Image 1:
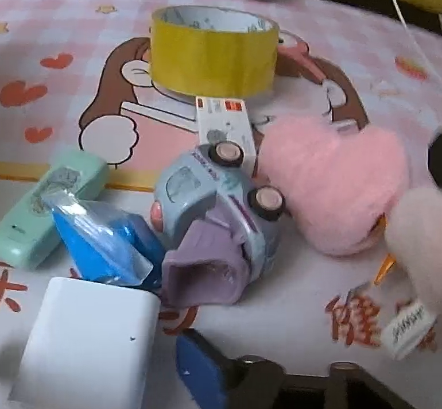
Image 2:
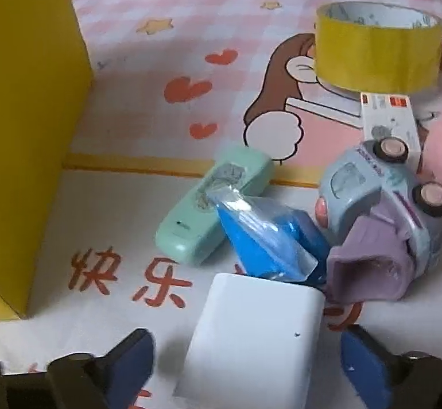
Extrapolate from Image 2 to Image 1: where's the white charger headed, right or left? left
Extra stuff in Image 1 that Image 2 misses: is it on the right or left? right
